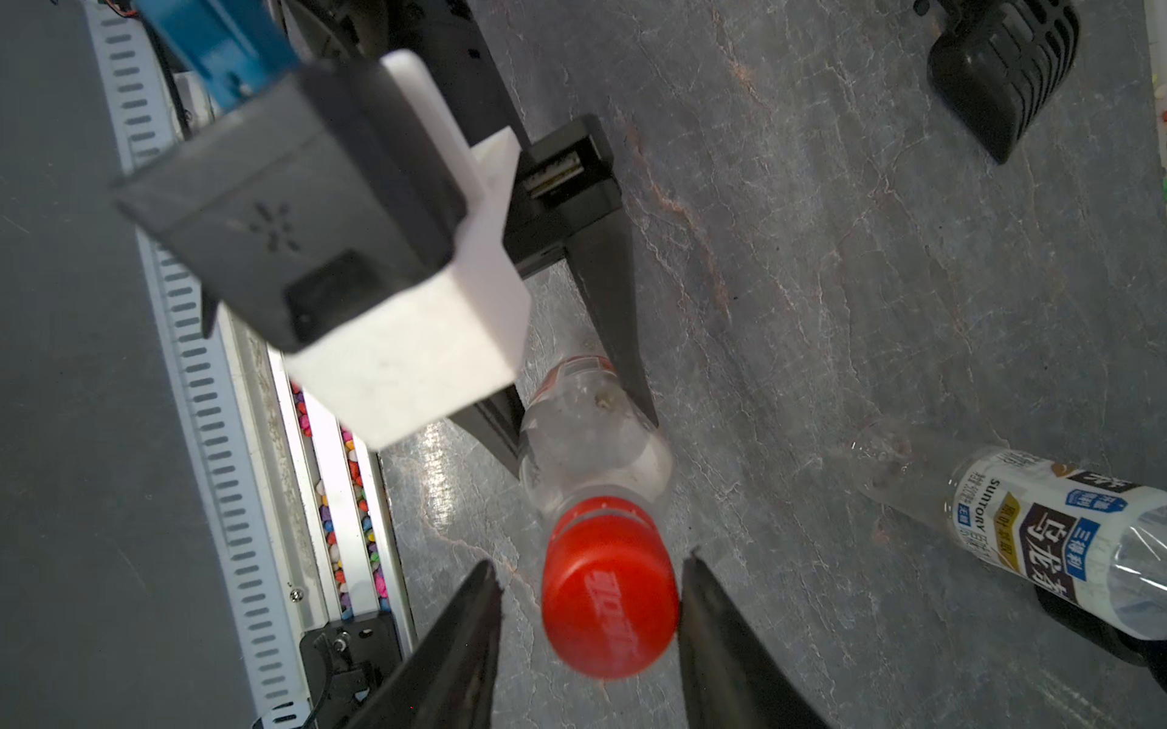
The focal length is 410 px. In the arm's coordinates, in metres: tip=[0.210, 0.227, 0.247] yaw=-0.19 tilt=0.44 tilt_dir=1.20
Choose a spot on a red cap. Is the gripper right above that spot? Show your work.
Red cap: at (611, 587)
Where the gripper would land: (589, 587)
Gap right in the picture ≈ 0.004 m
Gap up in the picture ≈ 0.008 m
Picture right, in the arm's axes = (cos(yaw), sin(yaw)) = (cos(-0.19), sin(-0.19)) = (0.982, -0.189)
Picture up, in the arm's axes = (-sin(yaw), cos(yaw)) = (0.189, 0.982)
Move = gap right · picture right + gap up · picture up = 0.004 · (0.982, -0.189) + 0.008 · (0.189, 0.982) = (0.005, 0.007) m
Target = tip + move = (0.210, 0.227) + (0.005, 0.007) = (0.215, 0.234) m
Length of the move = √(0.005² + 0.007²) = 0.009 m
Lined up (within 0.02 m)? 0.009 < 0.02, so yes
